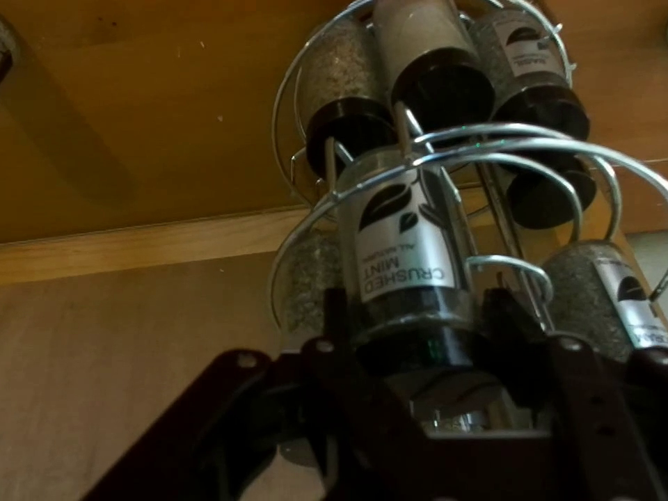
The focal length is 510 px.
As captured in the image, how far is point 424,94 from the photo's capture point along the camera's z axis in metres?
0.22

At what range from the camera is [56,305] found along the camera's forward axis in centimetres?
38.2

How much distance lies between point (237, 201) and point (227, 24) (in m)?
0.14

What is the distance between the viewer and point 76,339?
0.36 meters

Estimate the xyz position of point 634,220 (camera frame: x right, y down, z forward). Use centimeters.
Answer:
(25.3, -2.5, 43.3)

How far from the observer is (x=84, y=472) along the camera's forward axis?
30.5 centimetres

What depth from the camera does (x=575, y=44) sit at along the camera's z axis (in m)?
0.31

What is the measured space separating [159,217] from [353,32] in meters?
0.23

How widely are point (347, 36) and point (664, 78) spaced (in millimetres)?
221

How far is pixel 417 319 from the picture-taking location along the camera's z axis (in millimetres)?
143

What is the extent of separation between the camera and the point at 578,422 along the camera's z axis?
0.296ft

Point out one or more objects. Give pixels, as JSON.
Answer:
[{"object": "glass jar labelled crushed mint", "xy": [407, 244]}]

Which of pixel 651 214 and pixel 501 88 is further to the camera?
pixel 651 214

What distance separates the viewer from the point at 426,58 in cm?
21.6

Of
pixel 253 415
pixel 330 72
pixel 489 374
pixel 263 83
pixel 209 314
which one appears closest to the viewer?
pixel 253 415

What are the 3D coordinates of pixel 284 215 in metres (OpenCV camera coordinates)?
(-0.040, -0.028, 0.406)

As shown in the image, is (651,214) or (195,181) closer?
(195,181)

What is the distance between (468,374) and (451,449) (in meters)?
0.05
